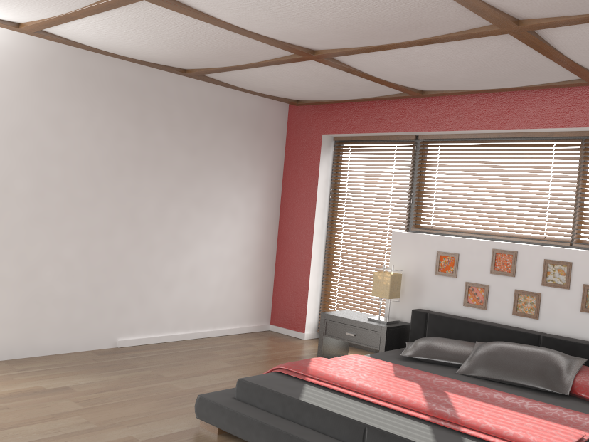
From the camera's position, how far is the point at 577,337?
181 inches

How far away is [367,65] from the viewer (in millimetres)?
4451

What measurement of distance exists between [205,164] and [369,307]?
211cm

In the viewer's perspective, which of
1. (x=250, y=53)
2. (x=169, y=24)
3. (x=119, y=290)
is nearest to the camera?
(x=169, y=24)

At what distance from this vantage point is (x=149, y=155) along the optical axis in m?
5.49

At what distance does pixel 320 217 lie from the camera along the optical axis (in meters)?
6.51

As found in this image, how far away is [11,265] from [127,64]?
1902 mm

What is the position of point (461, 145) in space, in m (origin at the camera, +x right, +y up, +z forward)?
(1.46, 0.66, 5.61)

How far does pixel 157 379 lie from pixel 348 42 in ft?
8.81

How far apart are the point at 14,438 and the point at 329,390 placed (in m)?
1.71

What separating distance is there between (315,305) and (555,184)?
2.64 m

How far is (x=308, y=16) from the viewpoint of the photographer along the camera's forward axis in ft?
10.9

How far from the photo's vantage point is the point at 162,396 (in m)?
4.14

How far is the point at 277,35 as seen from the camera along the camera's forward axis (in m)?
3.87

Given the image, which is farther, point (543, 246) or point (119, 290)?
point (119, 290)

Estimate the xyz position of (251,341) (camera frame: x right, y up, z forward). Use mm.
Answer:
(-422, -1178, 6140)

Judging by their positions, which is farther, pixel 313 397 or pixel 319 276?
pixel 319 276

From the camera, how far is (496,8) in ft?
10.3

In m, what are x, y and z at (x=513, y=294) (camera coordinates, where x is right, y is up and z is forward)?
(1.70, -0.57, 4.93)

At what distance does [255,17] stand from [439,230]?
2.98 meters

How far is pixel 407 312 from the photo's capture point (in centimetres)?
555

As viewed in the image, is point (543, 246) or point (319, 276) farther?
point (319, 276)

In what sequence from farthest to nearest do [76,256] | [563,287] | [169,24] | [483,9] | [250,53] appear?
1. [76,256]
2. [563,287]
3. [250,53]
4. [169,24]
5. [483,9]
